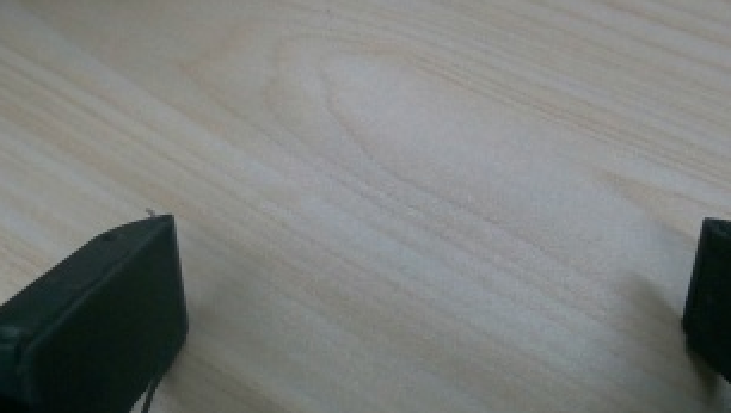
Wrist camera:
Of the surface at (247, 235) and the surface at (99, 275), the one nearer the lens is the surface at (99, 275).
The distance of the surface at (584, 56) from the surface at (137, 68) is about 0.11 metres.
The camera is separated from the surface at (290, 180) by 0.11 metres.
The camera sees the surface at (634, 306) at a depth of 0.10 metres.
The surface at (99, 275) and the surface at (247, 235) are 0.04 metres apart.
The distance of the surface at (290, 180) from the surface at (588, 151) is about 0.07 metres.
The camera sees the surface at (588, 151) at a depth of 0.11 metres.
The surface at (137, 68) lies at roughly 0.13 metres from the camera.
